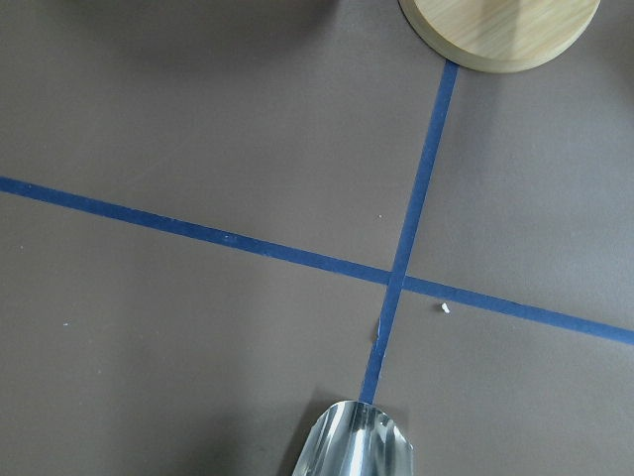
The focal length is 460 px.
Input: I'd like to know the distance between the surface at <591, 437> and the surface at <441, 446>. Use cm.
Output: 11.1 cm
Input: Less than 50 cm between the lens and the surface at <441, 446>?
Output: yep
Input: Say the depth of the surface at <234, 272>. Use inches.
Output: 12.5 in
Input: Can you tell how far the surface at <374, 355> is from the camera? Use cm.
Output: 32.2 cm
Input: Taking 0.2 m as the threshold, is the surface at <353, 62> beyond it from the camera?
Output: yep
